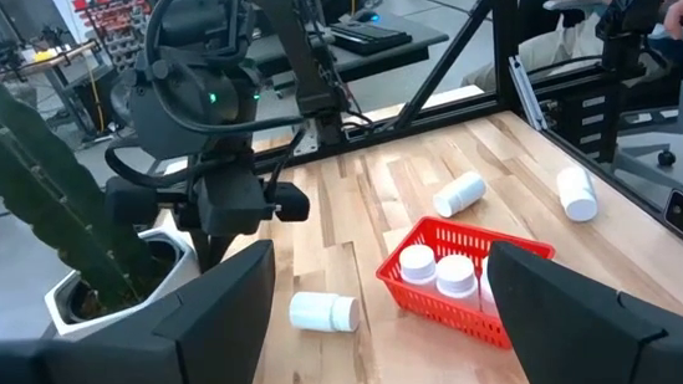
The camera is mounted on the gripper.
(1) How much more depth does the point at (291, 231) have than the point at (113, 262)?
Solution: ~22 centimetres.
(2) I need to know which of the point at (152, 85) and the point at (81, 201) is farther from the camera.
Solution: The point at (81, 201).
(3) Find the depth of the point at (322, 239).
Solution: ~54 centimetres.
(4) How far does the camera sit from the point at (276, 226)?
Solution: ~58 centimetres.
